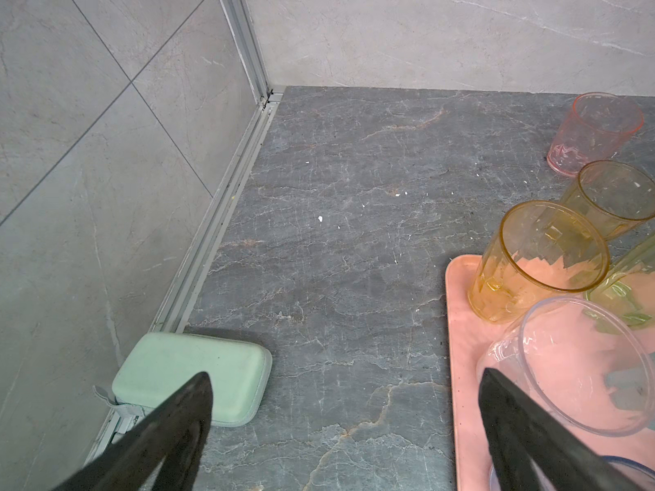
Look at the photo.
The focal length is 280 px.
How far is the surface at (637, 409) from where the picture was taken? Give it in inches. About 6.6 inches
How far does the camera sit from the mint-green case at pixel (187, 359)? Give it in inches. About 12.8 inches
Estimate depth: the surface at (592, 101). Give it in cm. About 36.5 centimetres
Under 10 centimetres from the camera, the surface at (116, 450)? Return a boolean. True
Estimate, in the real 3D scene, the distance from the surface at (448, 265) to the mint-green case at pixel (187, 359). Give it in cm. About 33.4 centimetres
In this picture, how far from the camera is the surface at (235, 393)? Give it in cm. About 29.1 centimetres
